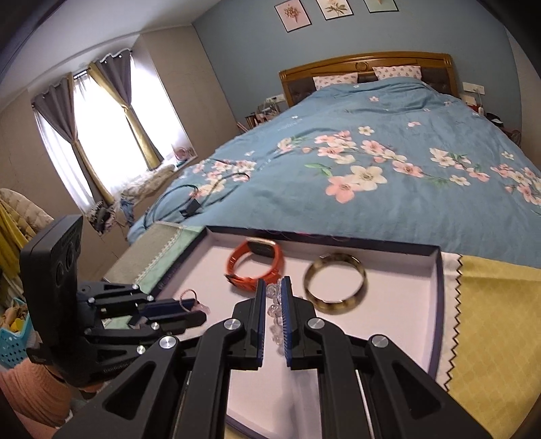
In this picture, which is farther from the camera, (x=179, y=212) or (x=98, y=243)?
(x=98, y=243)

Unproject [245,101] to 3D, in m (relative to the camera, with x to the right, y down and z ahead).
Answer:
(-0.336, -1.742, 2.315)

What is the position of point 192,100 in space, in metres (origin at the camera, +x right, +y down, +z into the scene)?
(-0.969, -1.638, 2.018)

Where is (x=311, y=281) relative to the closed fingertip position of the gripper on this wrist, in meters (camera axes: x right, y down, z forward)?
(0.039, 0.011, 0.073)

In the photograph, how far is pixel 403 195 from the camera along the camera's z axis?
34.5 cm

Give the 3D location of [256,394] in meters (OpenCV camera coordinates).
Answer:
(-0.012, 0.132, 0.133)

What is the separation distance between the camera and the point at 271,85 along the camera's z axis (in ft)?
6.53

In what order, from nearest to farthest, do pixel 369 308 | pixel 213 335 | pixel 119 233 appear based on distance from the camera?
pixel 213 335 < pixel 369 308 < pixel 119 233

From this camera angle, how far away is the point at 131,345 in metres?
0.11

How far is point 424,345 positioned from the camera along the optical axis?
0.369ft

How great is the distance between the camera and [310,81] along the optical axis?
1.65m

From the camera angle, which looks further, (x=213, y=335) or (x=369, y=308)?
(x=369, y=308)

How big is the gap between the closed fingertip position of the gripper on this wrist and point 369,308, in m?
0.09

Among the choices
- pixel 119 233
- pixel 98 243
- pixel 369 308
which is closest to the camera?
pixel 369 308

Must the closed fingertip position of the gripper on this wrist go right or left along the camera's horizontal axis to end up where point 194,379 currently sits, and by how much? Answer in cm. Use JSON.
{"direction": "left", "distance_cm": 2.5}

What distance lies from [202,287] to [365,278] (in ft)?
0.63

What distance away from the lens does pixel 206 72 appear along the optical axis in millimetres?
2035

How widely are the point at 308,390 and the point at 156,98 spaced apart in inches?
112.49

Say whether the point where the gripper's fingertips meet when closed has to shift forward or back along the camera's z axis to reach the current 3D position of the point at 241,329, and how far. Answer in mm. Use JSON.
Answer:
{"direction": "back", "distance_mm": 55}

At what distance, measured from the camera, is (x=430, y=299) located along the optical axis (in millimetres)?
137

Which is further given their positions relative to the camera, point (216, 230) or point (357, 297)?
point (216, 230)

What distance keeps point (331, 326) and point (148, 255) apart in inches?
15.48

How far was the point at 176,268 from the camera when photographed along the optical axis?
261 mm

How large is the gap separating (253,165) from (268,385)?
82.5cm

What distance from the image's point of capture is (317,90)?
1536mm

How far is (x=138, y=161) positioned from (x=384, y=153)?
2559 millimetres

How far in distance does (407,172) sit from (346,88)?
1448mm
